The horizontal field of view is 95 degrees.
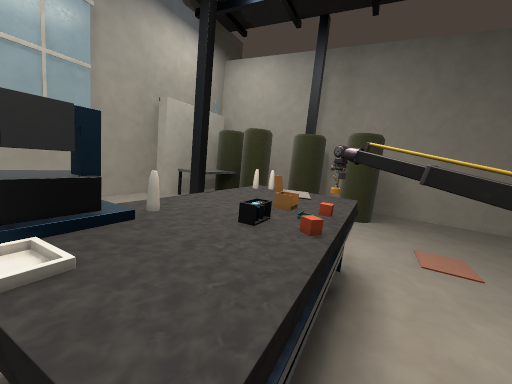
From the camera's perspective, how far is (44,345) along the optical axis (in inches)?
15.47

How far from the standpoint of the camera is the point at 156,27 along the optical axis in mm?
5535

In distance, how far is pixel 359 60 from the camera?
20.079 feet

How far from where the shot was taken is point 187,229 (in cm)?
104.6

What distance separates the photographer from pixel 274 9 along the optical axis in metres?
6.485

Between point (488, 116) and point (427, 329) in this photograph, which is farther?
point (488, 116)

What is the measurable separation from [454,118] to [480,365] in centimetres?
568.8

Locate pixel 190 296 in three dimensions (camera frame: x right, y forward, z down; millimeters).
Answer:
(-158, 565, 252)

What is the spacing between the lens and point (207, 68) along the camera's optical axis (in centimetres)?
455.2

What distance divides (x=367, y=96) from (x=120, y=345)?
7068 millimetres

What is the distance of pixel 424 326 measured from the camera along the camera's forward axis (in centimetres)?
179.4

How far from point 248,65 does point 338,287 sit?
7407 mm

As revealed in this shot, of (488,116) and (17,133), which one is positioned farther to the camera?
(488,116)

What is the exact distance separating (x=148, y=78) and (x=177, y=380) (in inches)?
254.64

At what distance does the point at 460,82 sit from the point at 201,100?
18.788 ft

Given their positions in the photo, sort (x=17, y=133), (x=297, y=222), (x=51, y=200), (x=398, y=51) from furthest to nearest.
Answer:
(x=398, y=51)
(x=297, y=222)
(x=51, y=200)
(x=17, y=133)

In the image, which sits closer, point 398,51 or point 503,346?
point 503,346

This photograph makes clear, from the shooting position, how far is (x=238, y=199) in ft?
6.220

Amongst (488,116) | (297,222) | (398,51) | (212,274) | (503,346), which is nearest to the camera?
(212,274)

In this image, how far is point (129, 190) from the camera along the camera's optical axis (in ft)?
18.254

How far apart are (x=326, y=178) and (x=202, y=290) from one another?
6.562 metres

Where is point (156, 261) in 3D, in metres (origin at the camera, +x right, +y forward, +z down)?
(-0.307, 0.723, 0.215)

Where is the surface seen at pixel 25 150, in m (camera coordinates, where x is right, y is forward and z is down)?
(-3.771, 3.827, -0.679)
